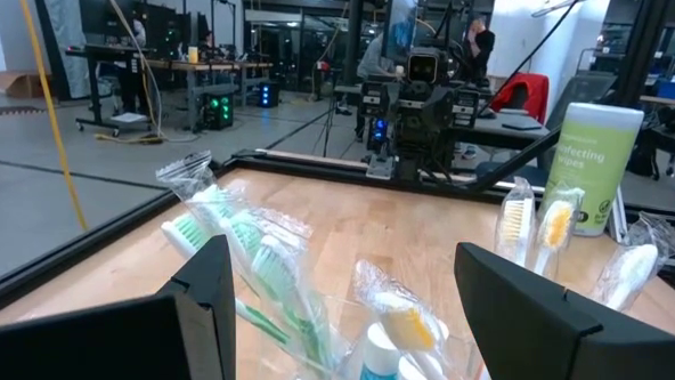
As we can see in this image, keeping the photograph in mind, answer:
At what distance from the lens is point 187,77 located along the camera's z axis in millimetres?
4848

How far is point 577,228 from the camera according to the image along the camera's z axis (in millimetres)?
619

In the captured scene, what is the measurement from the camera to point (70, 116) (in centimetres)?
500.2

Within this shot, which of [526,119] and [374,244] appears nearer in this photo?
[374,244]

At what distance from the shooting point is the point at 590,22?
4518mm

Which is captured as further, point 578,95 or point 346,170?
point 578,95

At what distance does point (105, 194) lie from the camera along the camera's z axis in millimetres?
2805

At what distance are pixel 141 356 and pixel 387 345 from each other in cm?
19.8

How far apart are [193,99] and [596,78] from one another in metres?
4.433

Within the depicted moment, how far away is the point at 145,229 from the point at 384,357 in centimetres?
42.0

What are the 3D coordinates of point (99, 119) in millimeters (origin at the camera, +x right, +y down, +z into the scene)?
(-2866, -852, 4478)

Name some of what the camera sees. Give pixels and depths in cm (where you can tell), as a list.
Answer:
- brushes [268, 272]
- disinfecting wipes canister [587, 153]: 58.9 cm

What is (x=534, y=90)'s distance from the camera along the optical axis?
3.416 meters

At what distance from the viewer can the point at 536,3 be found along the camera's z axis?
505.8 centimetres

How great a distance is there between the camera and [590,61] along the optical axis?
15.395ft

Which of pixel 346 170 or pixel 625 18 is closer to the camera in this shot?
pixel 346 170

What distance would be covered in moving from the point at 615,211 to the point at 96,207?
2.913 metres

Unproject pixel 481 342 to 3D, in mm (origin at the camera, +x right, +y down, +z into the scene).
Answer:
(35, 37, 89)
